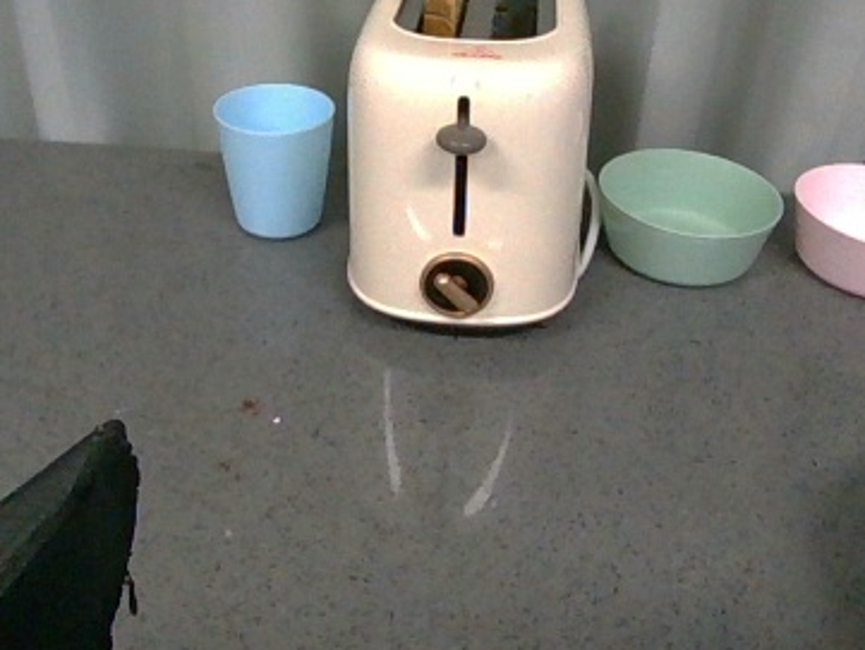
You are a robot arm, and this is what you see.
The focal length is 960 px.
remaining TCP advance to the toaster located at [475, 231]? (Unit: m) Round it.
Answer: 0.36
